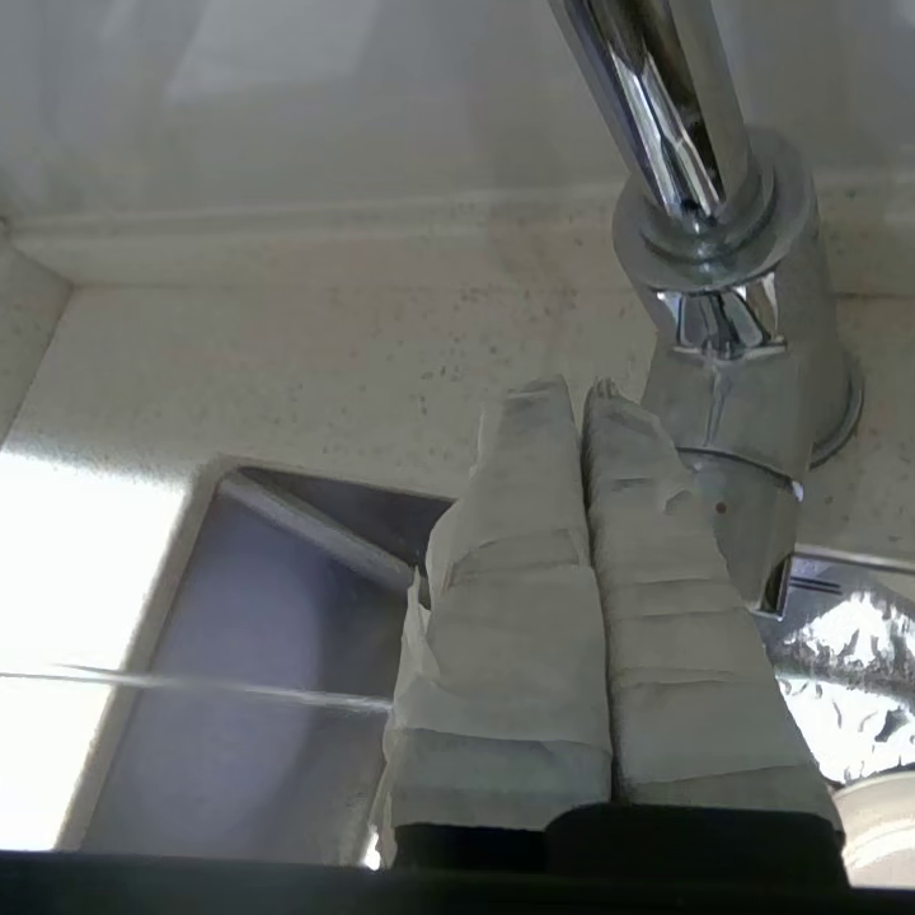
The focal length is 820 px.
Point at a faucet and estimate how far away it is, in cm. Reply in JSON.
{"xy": [751, 395], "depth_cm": 20.4}
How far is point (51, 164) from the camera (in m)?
0.391
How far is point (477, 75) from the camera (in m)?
0.260
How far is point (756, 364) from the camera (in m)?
0.205
